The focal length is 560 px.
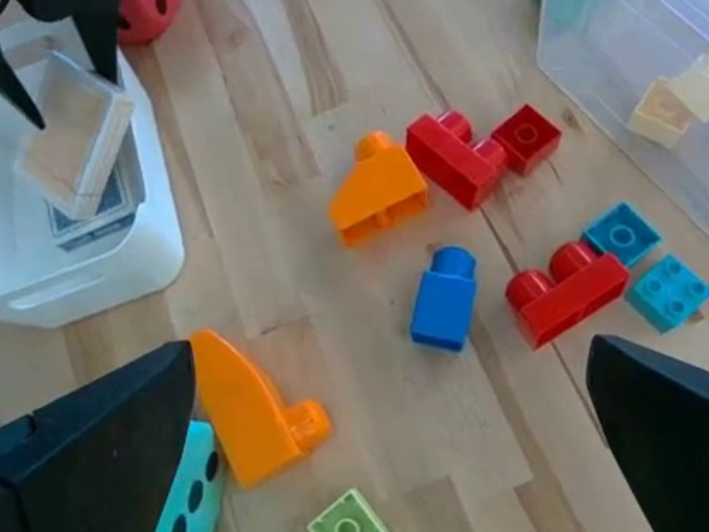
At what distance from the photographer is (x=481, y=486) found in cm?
31.7

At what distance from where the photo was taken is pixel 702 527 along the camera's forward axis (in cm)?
7.8

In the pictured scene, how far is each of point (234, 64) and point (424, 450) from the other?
0.323 metres

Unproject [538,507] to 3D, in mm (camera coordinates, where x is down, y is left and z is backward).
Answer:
(135, -102, -309)

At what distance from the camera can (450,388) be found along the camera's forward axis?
0.338 metres

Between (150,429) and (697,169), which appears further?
(697,169)

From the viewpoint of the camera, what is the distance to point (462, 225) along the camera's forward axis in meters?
0.371

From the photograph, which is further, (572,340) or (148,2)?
(148,2)

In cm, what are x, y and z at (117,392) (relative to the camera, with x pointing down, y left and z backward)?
(1.8, 3.4, -8.1)

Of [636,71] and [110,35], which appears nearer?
[636,71]

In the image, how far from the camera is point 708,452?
0.077 metres

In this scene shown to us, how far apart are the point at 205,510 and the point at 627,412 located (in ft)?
0.909

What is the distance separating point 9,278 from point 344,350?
24.4cm

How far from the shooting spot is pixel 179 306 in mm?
383

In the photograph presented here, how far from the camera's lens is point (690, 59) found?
25.9 centimetres

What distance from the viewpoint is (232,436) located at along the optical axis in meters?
0.317

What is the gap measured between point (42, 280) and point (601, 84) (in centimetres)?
36.2

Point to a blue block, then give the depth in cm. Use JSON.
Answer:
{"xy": [445, 299], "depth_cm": 32.5}
